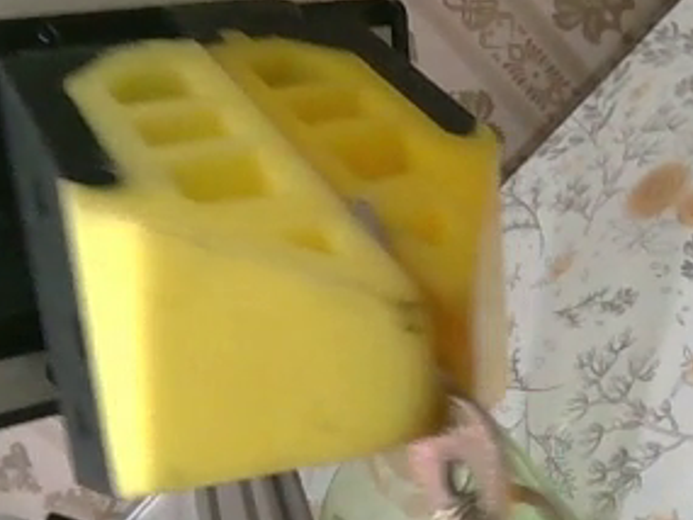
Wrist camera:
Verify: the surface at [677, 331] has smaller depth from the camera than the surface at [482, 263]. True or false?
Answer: false
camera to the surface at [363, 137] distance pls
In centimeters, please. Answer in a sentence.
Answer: The depth is 11.1 centimeters.
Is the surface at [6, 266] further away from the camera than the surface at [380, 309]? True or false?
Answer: true
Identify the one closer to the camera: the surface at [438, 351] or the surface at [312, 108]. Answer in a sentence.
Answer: The surface at [438, 351] is nearer.
